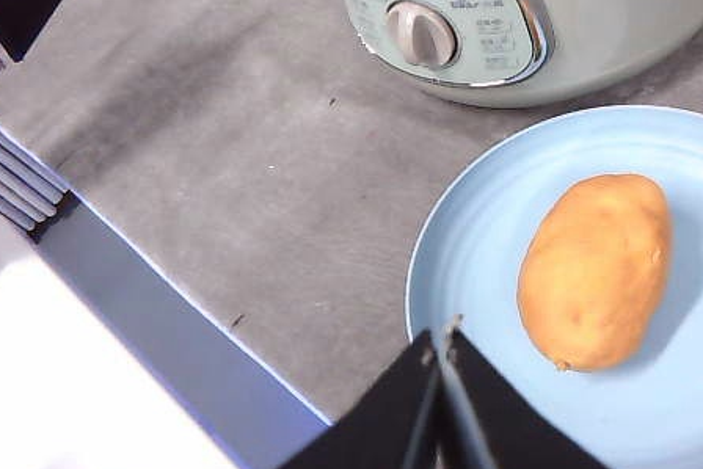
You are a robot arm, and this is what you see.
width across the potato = 59 mm
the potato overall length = 92 mm
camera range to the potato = 293 mm
